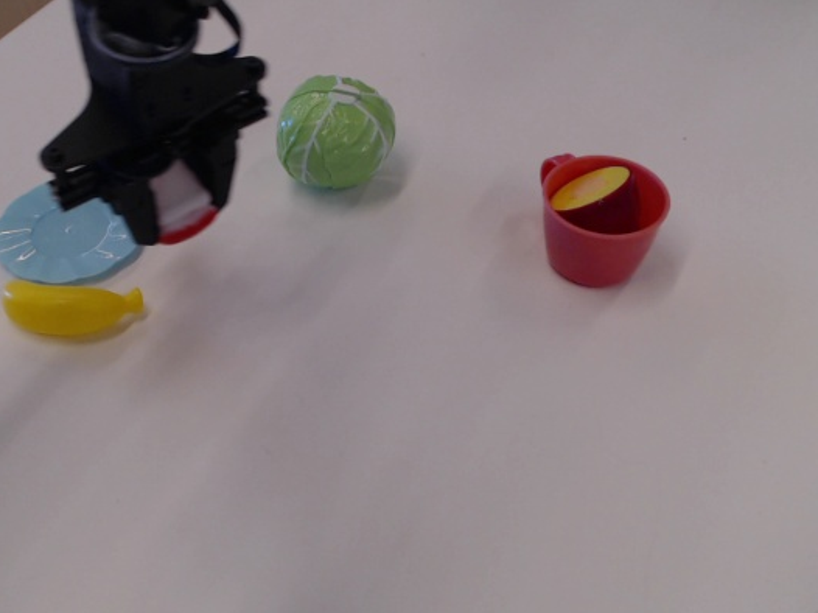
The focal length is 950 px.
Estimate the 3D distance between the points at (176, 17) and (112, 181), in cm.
7.7
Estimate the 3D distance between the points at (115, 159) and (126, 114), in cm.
1.9
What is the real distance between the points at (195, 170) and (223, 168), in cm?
2.9
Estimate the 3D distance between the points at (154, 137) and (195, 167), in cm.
6.0
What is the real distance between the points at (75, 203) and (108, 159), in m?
0.02
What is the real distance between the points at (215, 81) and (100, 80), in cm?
4.6
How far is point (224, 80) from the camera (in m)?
0.39
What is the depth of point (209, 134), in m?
0.40
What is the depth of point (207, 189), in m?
0.43
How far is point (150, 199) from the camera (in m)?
0.40
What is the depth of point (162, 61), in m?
0.34
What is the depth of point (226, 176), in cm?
41.9
